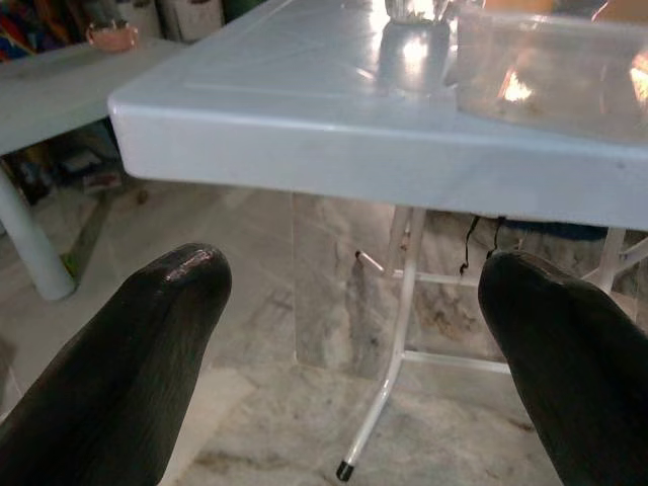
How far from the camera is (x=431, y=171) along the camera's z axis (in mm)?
196

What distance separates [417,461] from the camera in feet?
2.62

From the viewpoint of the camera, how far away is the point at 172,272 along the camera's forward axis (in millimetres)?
78

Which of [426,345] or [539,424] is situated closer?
[539,424]

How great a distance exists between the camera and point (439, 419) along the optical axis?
0.86 meters

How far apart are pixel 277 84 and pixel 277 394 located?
78.1 cm

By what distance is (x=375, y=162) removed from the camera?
0.655ft

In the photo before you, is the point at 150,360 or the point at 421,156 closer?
the point at 150,360

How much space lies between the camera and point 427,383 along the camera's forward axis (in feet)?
2.99

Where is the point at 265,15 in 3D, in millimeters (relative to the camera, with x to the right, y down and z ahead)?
(-60, -223, 408)

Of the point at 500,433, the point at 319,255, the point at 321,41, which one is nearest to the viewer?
the point at 321,41

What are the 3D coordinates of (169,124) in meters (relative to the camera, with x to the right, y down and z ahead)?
(-0.081, -0.060, 0.212)

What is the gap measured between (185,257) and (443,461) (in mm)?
873

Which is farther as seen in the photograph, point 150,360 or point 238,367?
point 238,367

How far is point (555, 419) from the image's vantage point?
0.07 meters

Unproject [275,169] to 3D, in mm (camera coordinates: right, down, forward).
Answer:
(-26, -36, 212)

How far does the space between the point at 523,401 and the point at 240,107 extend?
0.601ft

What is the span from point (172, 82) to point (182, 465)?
786mm

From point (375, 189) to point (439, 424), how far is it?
78.8 cm

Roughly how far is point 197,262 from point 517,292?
68 mm

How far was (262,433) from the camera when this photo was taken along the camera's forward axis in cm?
83.6

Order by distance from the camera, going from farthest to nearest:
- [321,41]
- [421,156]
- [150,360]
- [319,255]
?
[319,255]
[321,41]
[421,156]
[150,360]

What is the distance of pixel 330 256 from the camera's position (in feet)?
3.96
